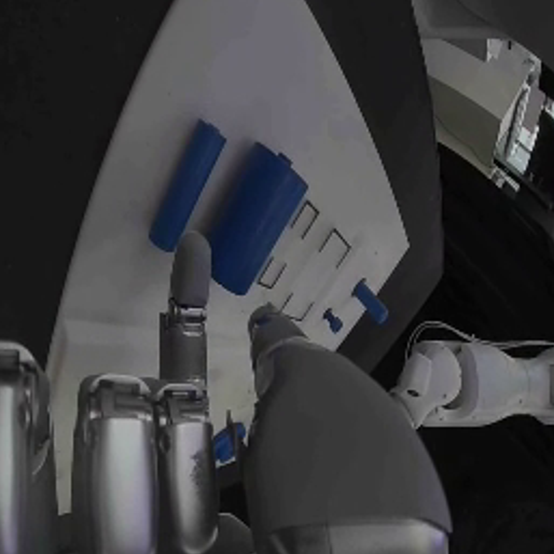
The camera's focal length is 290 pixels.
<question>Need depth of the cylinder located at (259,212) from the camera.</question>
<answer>approx. 14.0 centimeters</answer>
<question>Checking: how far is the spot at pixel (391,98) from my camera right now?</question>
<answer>approx. 21.6 centimeters</answer>
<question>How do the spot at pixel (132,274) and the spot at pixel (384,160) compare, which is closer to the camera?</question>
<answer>the spot at pixel (132,274)</answer>
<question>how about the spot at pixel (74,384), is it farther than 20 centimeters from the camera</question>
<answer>no</answer>
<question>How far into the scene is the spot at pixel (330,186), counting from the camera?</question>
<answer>approx. 21.4 centimeters</answer>
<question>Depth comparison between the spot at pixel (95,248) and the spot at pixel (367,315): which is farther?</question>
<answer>the spot at pixel (367,315)</answer>
